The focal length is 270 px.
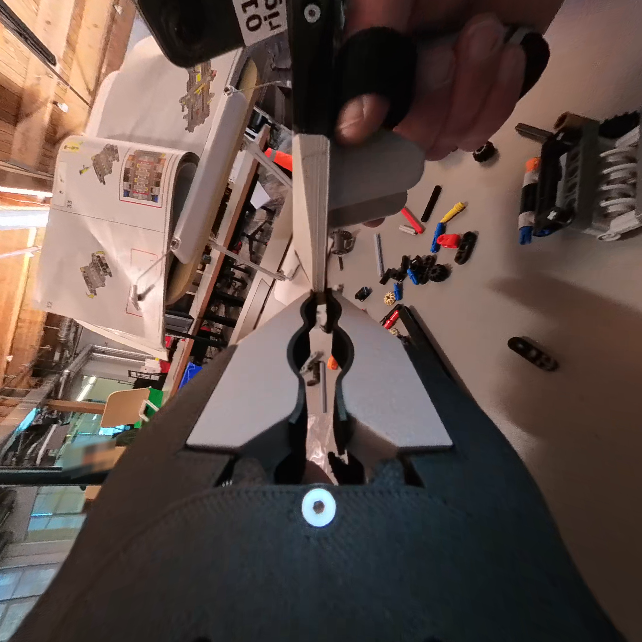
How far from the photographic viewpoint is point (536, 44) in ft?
0.41

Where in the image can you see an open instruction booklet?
[114,208]

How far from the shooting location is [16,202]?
356.6cm

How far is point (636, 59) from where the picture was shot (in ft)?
0.46

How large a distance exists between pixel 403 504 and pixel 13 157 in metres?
6.43

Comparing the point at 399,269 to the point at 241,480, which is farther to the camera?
the point at 399,269

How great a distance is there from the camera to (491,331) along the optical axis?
6.34 inches

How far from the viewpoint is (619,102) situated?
0.14 m

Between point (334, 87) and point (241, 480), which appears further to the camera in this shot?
point (334, 87)

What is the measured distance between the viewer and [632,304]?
0.12 metres

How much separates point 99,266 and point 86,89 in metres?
6.83

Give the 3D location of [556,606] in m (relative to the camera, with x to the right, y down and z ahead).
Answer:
(0.034, 0.041, 0.039)

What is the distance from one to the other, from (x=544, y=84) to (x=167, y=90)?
0.41 m

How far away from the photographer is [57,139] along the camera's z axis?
4.76 meters

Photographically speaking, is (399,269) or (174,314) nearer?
(399,269)

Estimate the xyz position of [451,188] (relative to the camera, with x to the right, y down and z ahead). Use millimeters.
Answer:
(107, -108, 219)

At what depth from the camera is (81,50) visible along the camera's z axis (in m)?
4.36

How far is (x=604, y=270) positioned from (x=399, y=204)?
0.10 m
